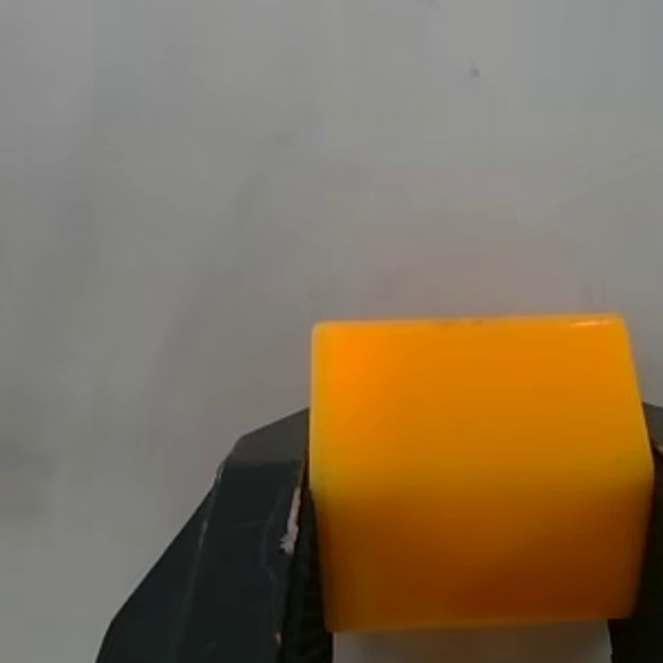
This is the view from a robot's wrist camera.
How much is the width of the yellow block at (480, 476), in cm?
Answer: Roughly 3.0 cm.
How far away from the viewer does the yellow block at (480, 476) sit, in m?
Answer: It's about 0.073 m away.
